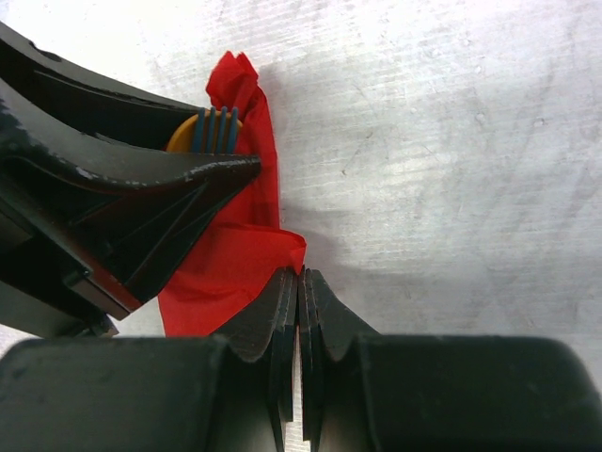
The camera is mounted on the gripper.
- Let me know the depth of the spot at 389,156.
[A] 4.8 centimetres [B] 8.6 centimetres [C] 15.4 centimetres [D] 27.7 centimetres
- C
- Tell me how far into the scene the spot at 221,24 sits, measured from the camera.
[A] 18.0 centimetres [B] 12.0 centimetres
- A
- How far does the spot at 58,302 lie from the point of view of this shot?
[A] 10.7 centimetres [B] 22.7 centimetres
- A
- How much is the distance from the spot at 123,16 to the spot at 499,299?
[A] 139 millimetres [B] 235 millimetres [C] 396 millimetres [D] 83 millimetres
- B
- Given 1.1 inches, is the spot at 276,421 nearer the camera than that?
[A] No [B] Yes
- A
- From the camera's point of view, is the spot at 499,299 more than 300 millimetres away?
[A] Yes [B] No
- B
